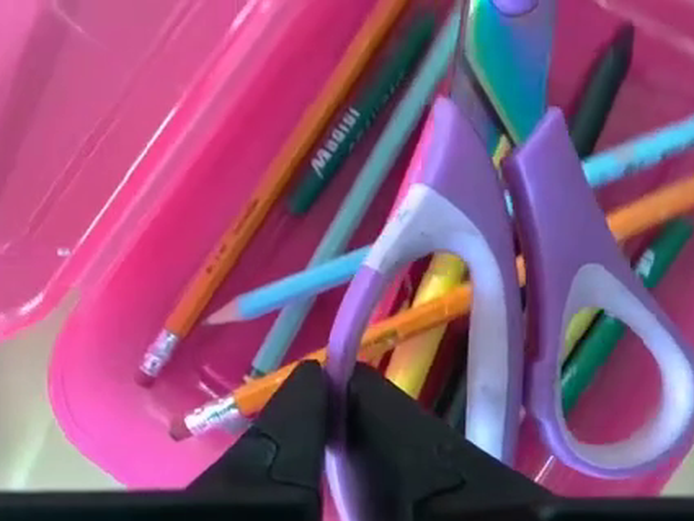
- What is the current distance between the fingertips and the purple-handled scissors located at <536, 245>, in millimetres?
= 46
